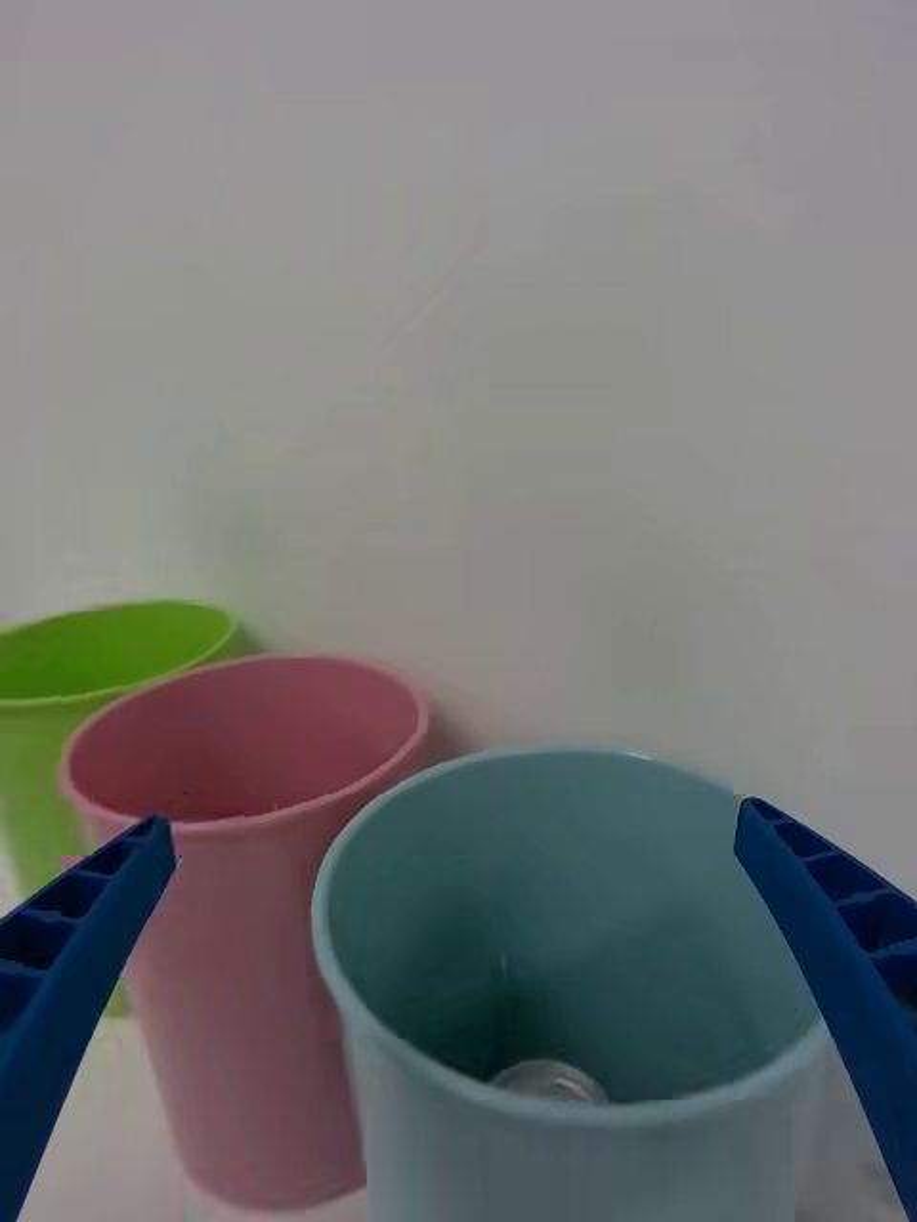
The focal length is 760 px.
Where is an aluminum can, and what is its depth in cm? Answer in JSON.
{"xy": [549, 1085], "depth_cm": 35.0}
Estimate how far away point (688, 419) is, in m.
0.27
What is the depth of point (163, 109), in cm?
41.8
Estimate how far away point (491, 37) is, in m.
0.28
